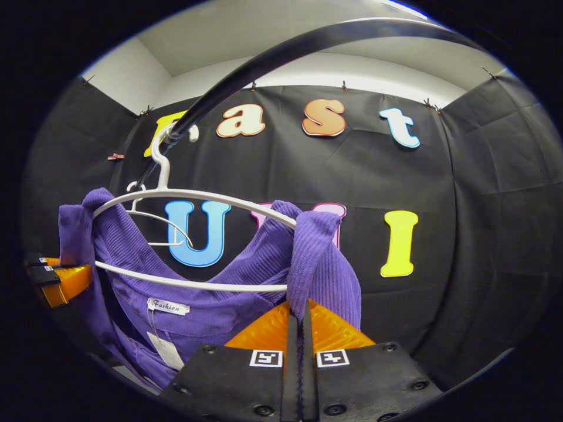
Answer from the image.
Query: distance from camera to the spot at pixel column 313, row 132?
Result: Maybe 0.716 m.
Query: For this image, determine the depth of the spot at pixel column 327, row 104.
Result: It's roughly 0.747 m from the lens.
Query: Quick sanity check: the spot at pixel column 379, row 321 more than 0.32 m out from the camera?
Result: yes
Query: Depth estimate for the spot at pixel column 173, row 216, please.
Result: Looks like 0.691 m.
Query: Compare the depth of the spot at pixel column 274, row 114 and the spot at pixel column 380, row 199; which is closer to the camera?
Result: Closer: the spot at pixel column 380, row 199
